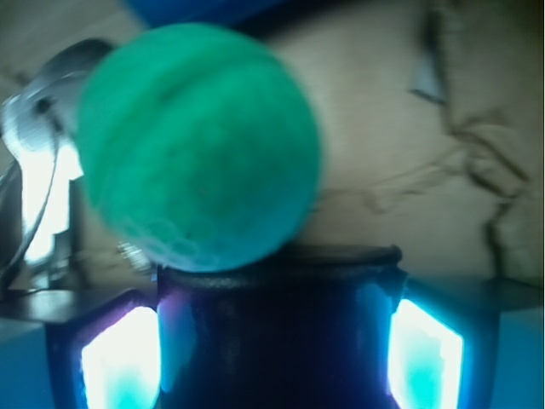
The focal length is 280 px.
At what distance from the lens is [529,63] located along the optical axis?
0.223ft
